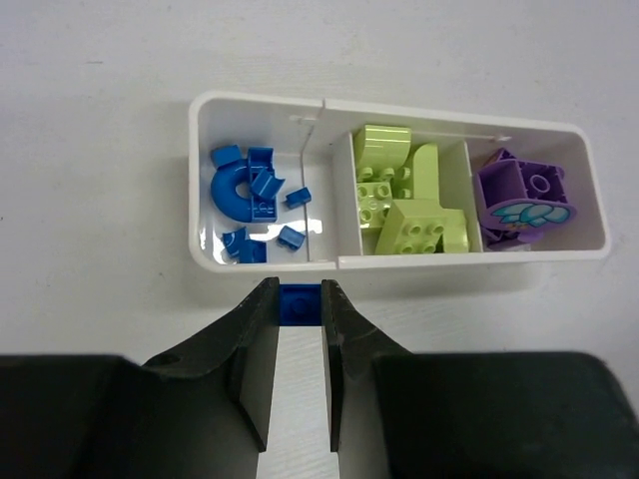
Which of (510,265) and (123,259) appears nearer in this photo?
(123,259)

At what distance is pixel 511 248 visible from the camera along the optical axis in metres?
0.31

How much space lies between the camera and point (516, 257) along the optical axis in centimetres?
23.7

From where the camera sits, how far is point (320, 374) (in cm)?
25.3

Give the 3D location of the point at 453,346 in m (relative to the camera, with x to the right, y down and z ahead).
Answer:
(0.096, 0.074, 0.284)

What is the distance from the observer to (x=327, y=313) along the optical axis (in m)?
0.11

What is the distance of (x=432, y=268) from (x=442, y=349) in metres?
0.06

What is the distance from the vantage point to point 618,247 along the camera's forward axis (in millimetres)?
351

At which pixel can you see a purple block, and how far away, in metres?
(521,195), 0.238 metres

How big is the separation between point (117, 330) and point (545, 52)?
439mm

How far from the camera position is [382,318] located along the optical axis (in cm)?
27.3

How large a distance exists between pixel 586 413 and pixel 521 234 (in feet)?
0.89

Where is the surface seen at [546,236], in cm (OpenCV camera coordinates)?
(17.7, -0.7, 30.5)

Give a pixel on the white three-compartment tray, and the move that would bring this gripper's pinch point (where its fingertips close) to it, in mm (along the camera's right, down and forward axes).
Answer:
(419, 261), offset (61, -7, 69)

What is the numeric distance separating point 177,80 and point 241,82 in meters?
0.04

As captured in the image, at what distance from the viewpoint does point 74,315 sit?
8.67 inches

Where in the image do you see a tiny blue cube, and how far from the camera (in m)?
[300,305], 0.145 m

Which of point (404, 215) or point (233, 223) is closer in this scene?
point (404, 215)

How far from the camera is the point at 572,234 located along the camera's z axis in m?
0.28

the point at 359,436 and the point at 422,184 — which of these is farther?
the point at 422,184
